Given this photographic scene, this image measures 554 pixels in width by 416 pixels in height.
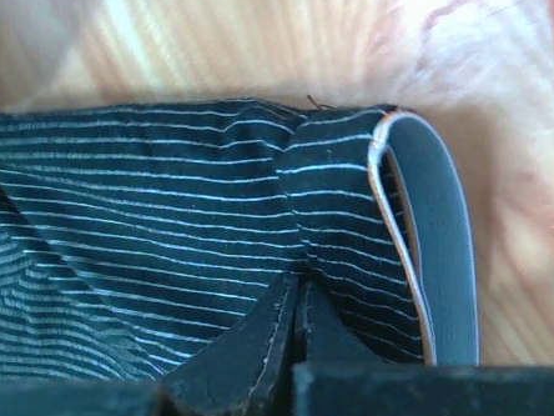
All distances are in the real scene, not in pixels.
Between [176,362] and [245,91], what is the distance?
0.106m

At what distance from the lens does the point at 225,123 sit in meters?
0.153

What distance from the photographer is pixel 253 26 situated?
0.146 meters

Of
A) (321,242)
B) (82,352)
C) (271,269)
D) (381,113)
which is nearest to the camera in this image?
(381,113)

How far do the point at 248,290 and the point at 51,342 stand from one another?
11.8cm

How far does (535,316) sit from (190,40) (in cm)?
12.1

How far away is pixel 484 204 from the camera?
117 mm

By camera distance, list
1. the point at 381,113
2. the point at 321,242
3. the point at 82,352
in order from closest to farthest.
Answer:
the point at 381,113 < the point at 321,242 < the point at 82,352

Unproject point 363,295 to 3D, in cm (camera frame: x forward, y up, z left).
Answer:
(12.9, -2.1, -2.1)

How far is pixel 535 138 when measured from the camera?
0.107 meters

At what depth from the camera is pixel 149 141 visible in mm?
173

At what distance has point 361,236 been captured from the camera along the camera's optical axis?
0.398 ft

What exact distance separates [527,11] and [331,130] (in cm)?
4.6

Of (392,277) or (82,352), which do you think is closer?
(392,277)

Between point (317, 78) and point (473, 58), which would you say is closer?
point (473, 58)

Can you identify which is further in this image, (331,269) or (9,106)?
(9,106)

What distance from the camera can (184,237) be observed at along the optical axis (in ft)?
0.586

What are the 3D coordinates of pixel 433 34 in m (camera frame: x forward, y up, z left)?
(0.116, 0.038, -0.035)

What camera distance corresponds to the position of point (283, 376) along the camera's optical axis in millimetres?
85

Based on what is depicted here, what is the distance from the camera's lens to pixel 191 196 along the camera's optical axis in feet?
0.553

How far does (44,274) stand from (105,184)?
0.209 ft

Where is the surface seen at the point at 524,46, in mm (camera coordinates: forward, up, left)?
(105, 33, -50)

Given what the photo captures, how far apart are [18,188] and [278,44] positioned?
132 millimetres
